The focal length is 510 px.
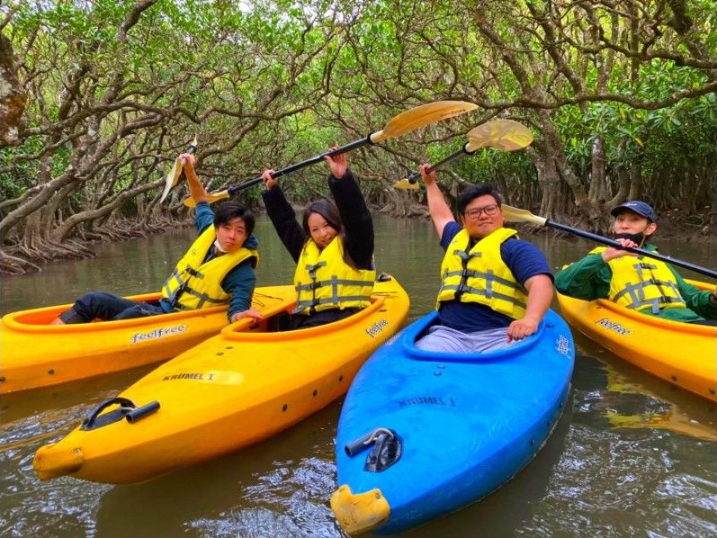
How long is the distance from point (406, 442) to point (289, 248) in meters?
2.48

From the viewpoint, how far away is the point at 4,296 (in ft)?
22.5

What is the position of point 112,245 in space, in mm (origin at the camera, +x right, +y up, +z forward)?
(-6724, 653, 14080)

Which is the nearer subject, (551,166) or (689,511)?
(689,511)

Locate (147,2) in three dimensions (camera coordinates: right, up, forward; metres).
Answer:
(-2.55, 3.22, 6.21)

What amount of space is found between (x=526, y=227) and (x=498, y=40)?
6.19m

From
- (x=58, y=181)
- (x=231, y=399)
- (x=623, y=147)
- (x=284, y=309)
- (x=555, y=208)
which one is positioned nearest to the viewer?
(x=231, y=399)

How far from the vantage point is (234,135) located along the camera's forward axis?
426 inches

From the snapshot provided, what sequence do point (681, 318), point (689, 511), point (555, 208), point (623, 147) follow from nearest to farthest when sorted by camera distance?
point (689, 511) → point (681, 318) → point (623, 147) → point (555, 208)

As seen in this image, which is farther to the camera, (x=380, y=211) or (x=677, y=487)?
(x=380, y=211)

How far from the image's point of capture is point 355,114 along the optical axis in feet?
59.6

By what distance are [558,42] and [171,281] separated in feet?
17.2

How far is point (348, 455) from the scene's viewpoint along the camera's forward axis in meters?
1.81

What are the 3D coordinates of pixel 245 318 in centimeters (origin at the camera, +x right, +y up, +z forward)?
(-74, -33, 336)

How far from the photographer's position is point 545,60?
10879mm

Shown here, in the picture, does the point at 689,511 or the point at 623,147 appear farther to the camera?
the point at 623,147

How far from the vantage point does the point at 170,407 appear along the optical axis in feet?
7.16

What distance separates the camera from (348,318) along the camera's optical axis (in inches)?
132

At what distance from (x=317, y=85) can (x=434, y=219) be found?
27.2 ft

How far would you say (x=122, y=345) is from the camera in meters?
3.50

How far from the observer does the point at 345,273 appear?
3.46 metres

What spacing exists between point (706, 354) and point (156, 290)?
6.41m

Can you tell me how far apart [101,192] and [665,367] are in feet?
43.7
